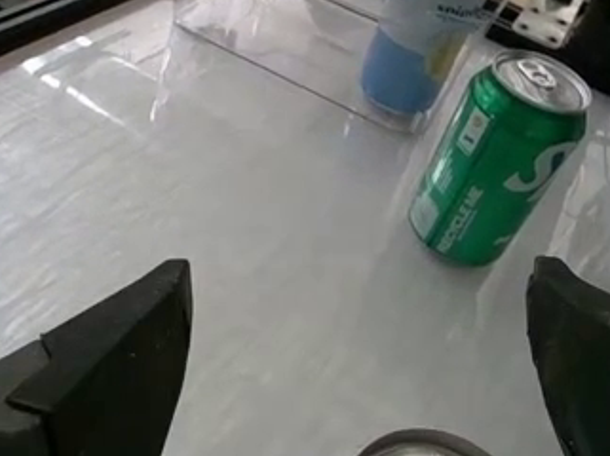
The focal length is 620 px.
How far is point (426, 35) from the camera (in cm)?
42.5
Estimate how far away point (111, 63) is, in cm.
45.5
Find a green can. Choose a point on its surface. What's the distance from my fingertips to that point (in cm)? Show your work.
Where the fingertips would meet: at (363, 294), depth ≈ 11.0 cm
Green can: at (515, 132), depth ≈ 31.1 cm
Forward = object depth - fingertip depth = 31.1 - 11.0 = 20.1 cm
Right of the fingertips ≈ 9.6 cm
Down from the fingertips ≈ -4.7 cm
Distance = √(forward² + right² + down²) = √(20.1² + 9.6² + (-4.7)²) = 22.8 cm
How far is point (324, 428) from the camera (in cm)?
28.7
